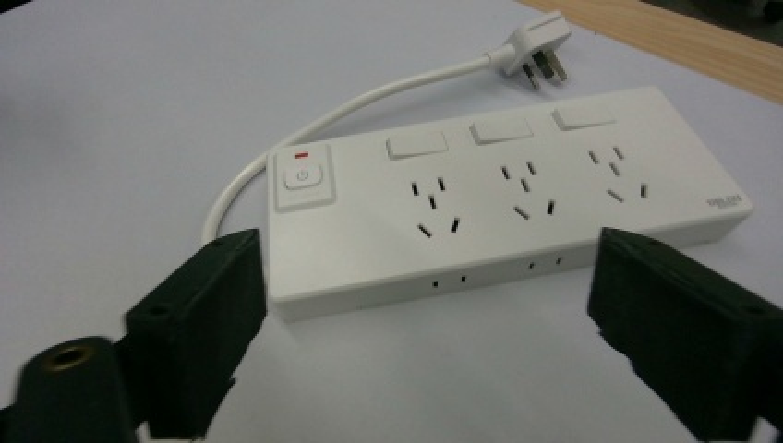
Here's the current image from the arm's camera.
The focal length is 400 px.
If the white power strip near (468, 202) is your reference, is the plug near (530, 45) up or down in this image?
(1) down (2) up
2
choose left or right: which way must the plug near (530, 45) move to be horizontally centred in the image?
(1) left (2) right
1
